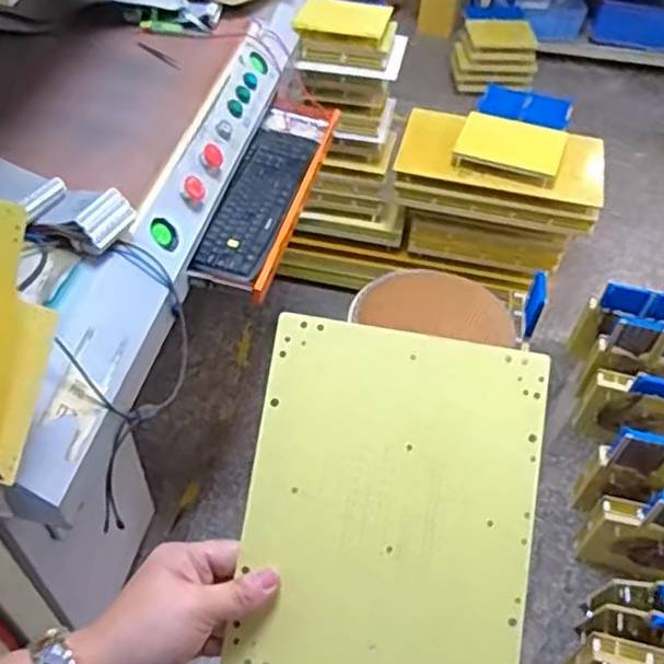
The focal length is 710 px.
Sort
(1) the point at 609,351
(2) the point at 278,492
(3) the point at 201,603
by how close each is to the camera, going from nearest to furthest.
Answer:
1. (3) the point at 201,603
2. (2) the point at 278,492
3. (1) the point at 609,351

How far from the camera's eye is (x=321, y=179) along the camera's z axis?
6.407 feet

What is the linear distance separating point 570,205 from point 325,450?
149.7cm

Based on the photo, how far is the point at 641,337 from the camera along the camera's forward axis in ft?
5.947

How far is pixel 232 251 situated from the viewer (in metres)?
1.207

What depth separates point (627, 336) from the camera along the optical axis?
1817mm

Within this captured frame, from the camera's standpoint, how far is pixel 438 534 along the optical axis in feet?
1.567

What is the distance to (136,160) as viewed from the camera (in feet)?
3.693

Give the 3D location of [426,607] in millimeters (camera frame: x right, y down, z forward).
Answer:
(63, 186, 467)

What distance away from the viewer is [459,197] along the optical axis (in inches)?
73.51

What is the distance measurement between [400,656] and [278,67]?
1372mm

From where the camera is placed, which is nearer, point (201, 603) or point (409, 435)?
point (201, 603)

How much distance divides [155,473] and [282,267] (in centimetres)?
68.4

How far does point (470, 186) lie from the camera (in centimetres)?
185.3

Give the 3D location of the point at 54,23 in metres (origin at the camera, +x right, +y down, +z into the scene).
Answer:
(-0.566, -0.625, 1.461)

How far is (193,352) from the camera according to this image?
191.1cm

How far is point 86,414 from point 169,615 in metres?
0.523

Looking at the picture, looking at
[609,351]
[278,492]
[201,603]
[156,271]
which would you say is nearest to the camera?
[201,603]

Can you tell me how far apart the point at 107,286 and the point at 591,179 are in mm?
1318

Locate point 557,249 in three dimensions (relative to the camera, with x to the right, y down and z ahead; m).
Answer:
(0.609, -0.220, 1.956)

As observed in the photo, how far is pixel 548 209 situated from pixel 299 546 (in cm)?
152.6

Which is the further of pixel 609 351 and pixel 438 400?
pixel 609 351

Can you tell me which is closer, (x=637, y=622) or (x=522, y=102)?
(x=637, y=622)
